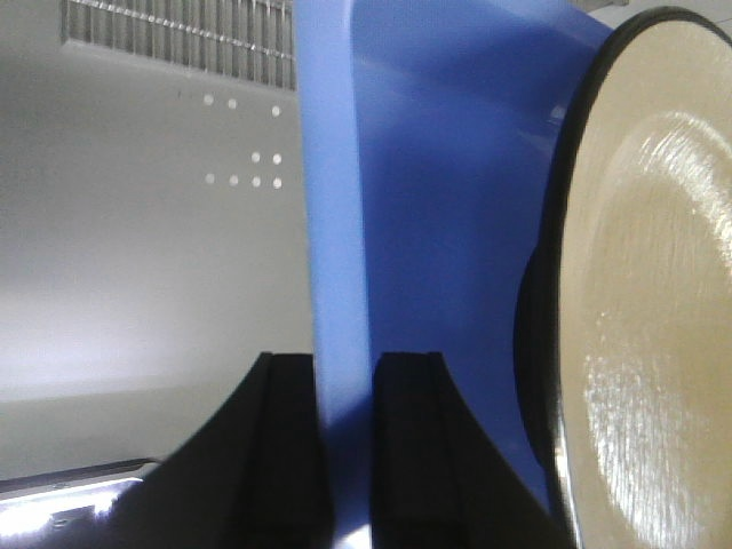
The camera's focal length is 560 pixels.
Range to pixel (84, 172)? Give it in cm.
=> 103.9
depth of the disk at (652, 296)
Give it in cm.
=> 17.3
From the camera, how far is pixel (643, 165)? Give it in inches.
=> 6.5
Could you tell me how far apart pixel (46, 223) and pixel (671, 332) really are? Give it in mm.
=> 1041
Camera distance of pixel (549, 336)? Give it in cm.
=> 10.4
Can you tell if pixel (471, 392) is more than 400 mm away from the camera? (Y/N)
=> N
